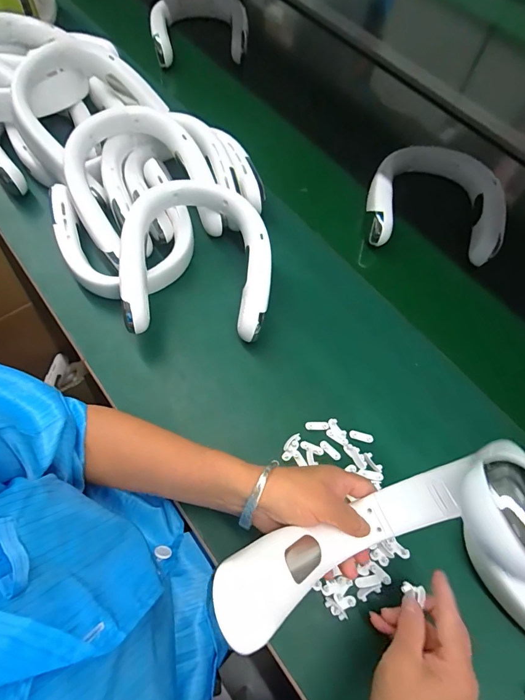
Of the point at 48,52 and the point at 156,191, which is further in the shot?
the point at 48,52

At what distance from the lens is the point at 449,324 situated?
0.641 m

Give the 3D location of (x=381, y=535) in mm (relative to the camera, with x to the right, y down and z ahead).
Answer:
(108, 172, 336)

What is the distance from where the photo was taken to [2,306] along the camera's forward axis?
89.4 cm

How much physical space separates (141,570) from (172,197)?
43.5 centimetres

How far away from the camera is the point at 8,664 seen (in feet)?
0.495

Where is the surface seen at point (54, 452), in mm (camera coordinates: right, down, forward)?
(-170, 84, 284)

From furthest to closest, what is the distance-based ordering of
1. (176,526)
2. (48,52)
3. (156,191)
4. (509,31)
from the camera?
1. (509,31)
2. (48,52)
3. (156,191)
4. (176,526)

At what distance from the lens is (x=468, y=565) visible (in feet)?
1.287

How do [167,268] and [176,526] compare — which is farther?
[167,268]

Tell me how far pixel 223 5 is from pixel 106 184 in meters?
0.592

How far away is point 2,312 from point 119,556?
87.0 cm

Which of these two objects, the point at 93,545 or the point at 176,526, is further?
the point at 176,526

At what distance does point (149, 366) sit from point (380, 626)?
0.383 m

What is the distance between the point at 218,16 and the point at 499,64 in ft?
3.710

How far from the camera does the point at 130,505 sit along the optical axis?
411 mm

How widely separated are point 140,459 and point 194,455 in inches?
2.03

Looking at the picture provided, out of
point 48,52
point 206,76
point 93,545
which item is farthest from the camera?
point 206,76

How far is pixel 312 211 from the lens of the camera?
64.0cm

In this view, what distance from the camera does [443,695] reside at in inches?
10.83

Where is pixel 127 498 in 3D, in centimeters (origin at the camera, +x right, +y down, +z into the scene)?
(-16.2, 17.7, 41.5)

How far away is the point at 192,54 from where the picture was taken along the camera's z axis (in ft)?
2.762

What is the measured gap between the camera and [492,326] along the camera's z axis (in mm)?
616
